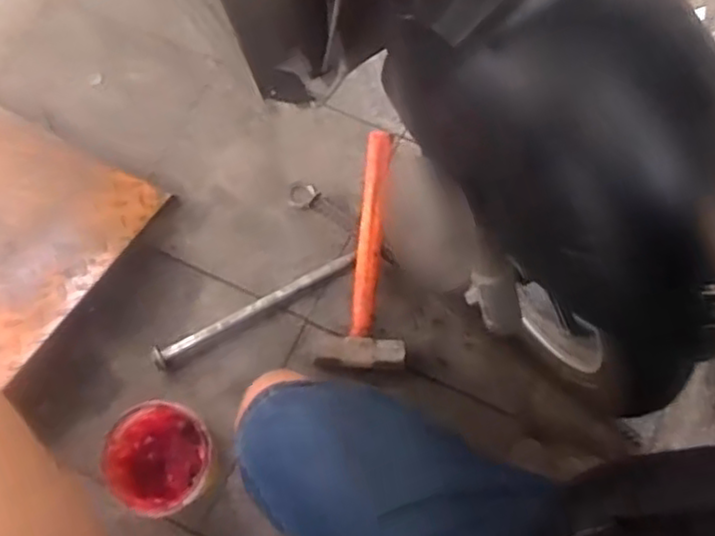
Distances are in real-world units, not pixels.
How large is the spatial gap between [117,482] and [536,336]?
0.511 metres

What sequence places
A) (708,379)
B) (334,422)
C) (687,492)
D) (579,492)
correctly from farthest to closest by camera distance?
1. (708,379)
2. (334,422)
3. (579,492)
4. (687,492)

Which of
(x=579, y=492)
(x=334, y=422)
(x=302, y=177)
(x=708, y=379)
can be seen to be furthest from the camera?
(x=302, y=177)

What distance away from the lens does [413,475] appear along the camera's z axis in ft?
2.161

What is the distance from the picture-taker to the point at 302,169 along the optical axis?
101.7 centimetres

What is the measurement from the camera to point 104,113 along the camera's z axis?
1.022 meters

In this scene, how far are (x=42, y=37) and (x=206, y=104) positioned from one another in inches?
11.56

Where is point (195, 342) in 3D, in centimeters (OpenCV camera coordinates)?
(-20.3, 9.4, 88.9)

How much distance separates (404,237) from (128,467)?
1.458 feet

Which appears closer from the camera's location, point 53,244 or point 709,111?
point 709,111

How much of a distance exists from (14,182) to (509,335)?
2.234 ft

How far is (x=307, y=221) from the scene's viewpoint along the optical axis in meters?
0.975

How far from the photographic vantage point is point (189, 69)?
100.8 centimetres

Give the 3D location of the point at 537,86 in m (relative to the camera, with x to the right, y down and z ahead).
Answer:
(0.116, -0.117, 0.453)

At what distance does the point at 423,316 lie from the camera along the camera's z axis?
94.8 centimetres

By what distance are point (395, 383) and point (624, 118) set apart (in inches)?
20.84

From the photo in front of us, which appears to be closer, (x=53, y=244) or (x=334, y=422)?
(x=334, y=422)

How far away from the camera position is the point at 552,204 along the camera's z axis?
47.8 centimetres

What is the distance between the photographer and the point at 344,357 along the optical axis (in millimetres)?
876

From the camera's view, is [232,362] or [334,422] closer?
[334,422]

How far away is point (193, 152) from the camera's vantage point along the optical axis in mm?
1004

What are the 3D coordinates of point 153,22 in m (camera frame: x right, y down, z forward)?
(-0.295, -0.355, 1.028)

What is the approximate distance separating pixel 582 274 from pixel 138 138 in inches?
28.72
